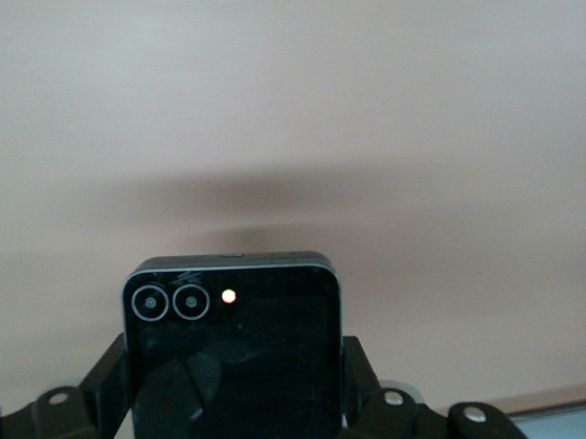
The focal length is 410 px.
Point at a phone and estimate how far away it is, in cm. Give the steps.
Position in the image: (233, 336)
Endpoints: (128, 353), (341, 346)
Apparent size = sqrt((341 - 128)**2 + (353 - 346)**2) = 213 px
True size ~ 7.2 cm
Depth = focal length * true size / apparent size = 410 * 7.2 / 213 = 13.9 cm
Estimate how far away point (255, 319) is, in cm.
13.4
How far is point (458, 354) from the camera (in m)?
0.303
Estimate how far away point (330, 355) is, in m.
0.135
